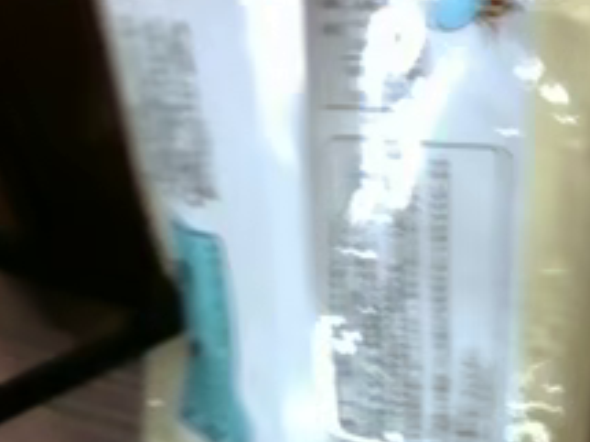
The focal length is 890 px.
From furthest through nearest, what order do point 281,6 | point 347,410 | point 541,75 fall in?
point 347,410, point 281,6, point 541,75

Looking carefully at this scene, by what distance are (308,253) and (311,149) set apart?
0.022 meters

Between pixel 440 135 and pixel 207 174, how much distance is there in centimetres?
5.9

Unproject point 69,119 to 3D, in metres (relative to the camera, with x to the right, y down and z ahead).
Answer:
(-0.062, -0.027, 0.261)

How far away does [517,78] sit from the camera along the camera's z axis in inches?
5.75

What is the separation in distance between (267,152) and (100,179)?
0.093 meters

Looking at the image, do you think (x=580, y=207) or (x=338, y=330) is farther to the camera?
(x=338, y=330)

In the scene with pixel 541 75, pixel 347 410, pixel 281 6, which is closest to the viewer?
pixel 541 75

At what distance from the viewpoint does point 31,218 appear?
287 millimetres

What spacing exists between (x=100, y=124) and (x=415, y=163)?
11.9 centimetres

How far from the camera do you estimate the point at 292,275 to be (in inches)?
7.46

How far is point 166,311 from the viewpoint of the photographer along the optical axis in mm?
225

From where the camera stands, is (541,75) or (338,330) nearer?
(541,75)

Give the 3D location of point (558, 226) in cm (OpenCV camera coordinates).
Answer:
(4.6, 0.1, 15.1)

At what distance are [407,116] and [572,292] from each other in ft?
0.141

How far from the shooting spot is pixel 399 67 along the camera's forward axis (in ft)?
0.519

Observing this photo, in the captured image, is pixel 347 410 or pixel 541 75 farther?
pixel 347 410

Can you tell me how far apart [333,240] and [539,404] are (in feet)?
0.170

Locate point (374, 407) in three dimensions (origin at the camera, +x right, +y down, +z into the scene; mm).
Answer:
(17, 40, 187)

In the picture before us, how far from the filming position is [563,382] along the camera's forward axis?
0.161 m

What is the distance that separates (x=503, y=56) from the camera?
0.146 metres

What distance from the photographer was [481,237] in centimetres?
15.9

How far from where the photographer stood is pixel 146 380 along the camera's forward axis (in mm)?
252
